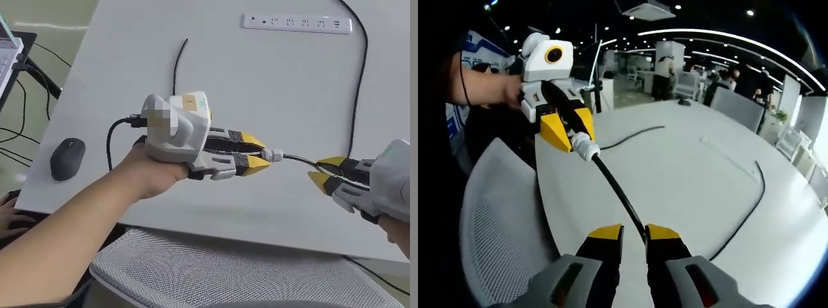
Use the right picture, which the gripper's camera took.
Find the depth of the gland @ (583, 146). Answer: 4.8 in
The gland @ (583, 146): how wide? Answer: 0.7 in
